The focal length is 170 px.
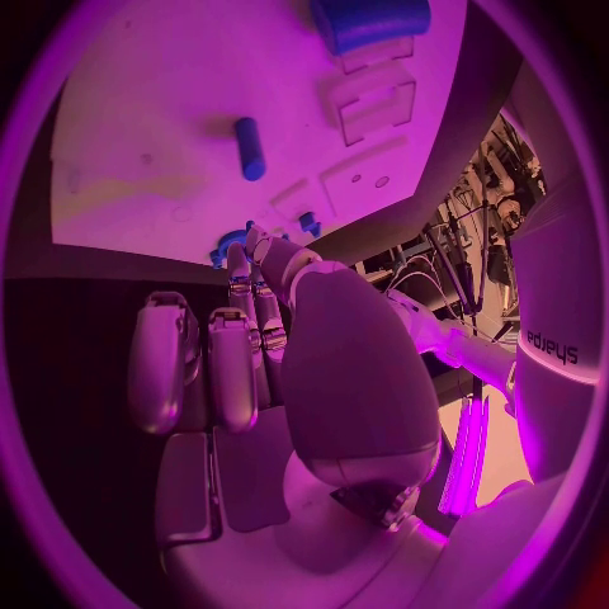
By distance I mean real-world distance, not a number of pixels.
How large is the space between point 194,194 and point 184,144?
5.4 cm

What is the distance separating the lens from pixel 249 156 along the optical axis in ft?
0.282

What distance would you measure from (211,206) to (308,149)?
0.114m

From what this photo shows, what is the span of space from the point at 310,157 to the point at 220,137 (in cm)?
9.0

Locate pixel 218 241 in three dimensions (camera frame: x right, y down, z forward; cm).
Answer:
(-12.0, -7.5, 23.3)

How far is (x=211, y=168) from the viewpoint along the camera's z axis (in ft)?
0.399

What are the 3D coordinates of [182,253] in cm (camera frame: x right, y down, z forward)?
(-17.4, -6.1, 21.5)

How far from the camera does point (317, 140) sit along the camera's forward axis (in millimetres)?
133

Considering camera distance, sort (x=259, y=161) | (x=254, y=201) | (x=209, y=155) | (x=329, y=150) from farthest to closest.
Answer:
1. (x=254, y=201)
2. (x=329, y=150)
3. (x=209, y=155)
4. (x=259, y=161)

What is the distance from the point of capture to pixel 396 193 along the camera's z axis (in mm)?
252

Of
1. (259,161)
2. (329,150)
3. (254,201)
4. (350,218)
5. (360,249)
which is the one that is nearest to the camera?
(259,161)

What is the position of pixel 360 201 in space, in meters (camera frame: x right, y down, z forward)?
(0.098, -0.134, 0.248)

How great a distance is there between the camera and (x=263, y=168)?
90 mm

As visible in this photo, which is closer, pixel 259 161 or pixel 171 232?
pixel 259 161

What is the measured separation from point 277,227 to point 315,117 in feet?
0.526

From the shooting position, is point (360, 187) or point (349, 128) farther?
point (360, 187)

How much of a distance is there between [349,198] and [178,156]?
22.0 cm

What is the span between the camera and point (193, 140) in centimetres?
9.2

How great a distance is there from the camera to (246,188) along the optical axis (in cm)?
16.3

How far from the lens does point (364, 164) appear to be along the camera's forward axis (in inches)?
6.62

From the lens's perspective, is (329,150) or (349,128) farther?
(329,150)

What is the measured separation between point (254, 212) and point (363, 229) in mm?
279

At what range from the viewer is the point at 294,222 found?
252 mm
